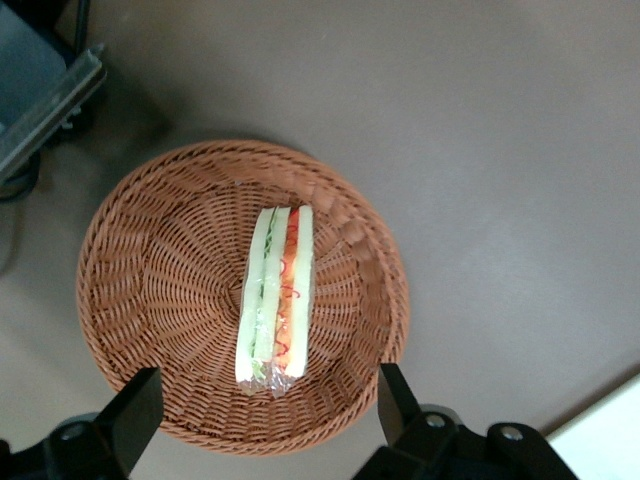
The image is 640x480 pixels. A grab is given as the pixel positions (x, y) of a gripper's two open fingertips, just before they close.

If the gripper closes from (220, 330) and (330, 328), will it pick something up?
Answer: Yes

